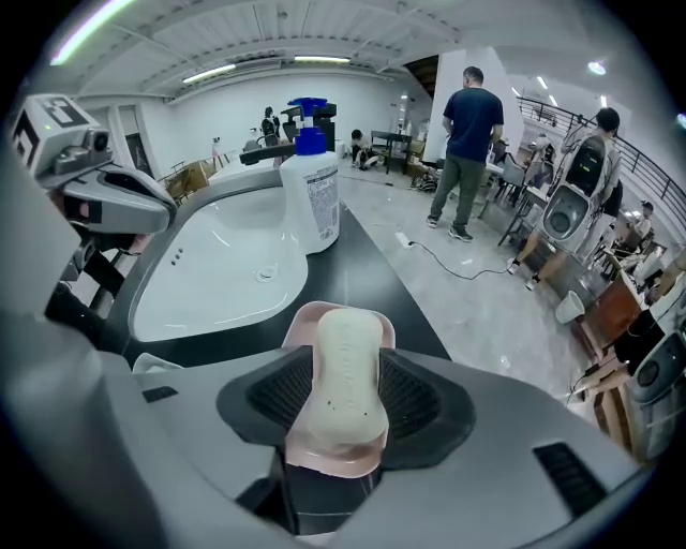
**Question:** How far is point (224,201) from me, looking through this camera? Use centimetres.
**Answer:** I'd estimate 40.2 cm.

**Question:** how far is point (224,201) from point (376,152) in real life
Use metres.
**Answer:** Estimated: 4.040 m.

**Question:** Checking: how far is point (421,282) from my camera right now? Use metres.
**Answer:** About 1.161 m.

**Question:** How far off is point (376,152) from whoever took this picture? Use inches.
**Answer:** Depth: 131.3 in.

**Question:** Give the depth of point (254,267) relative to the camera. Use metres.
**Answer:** Depth: 0.391 m.

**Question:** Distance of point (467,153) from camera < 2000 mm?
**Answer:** Yes

